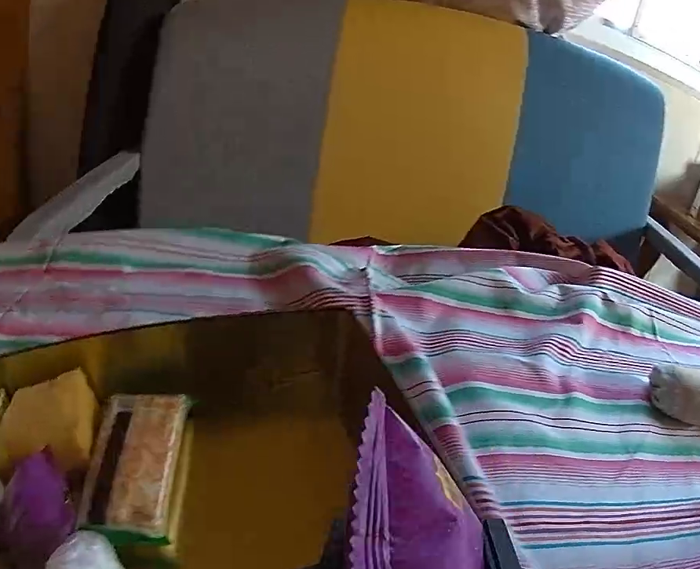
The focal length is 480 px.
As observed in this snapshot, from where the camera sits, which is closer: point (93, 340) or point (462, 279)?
point (93, 340)

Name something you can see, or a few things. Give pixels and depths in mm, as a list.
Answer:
- purple snack packet (412, 545): 81 mm
- wrapped biscuit pack (136, 473): 215 mm
- gold box (263, 482): 242 mm

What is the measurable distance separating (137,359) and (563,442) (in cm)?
28.4

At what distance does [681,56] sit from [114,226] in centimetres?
160.6

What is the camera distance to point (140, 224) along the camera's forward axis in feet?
3.15

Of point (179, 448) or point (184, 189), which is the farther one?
point (184, 189)

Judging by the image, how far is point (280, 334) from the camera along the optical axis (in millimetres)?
302

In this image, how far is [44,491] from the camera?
6.93 inches

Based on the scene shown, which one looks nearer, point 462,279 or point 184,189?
point 462,279

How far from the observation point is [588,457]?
27.9 centimetres

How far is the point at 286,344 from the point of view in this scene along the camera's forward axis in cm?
30.6

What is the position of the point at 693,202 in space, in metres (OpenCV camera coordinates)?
(1.036, -0.325, 1.217)

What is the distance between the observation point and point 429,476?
93 millimetres

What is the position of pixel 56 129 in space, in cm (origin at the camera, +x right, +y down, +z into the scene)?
(-82.3, -48.6, 113.2)

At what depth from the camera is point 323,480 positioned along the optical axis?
24.5 centimetres

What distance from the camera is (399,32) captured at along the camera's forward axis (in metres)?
0.88

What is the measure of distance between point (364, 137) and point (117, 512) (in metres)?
0.83

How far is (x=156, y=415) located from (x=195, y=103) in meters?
0.81
